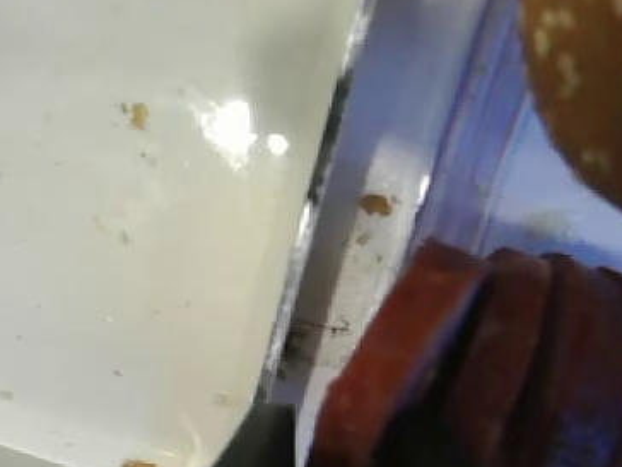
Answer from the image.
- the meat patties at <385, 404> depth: 10.4cm
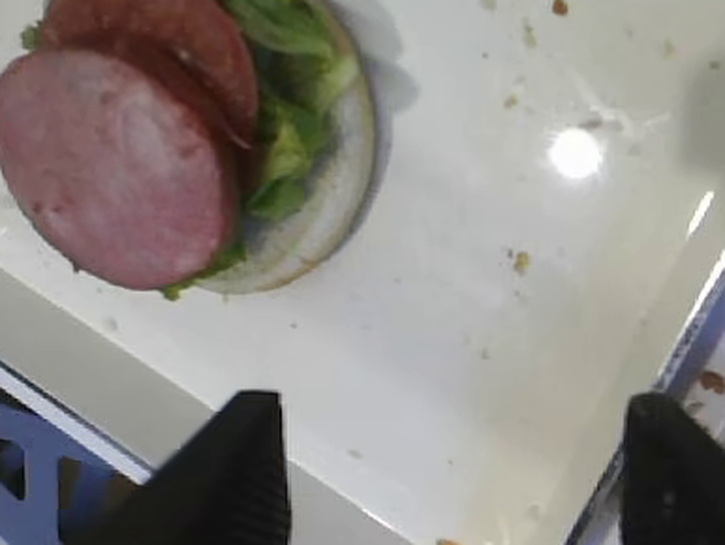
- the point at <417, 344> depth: 24.7cm
